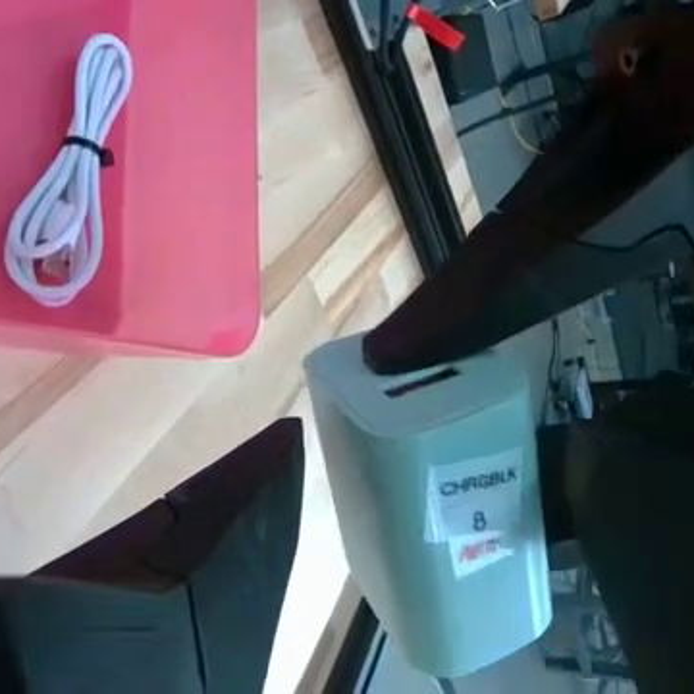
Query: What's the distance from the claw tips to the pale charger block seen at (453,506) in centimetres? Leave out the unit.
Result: 2.1
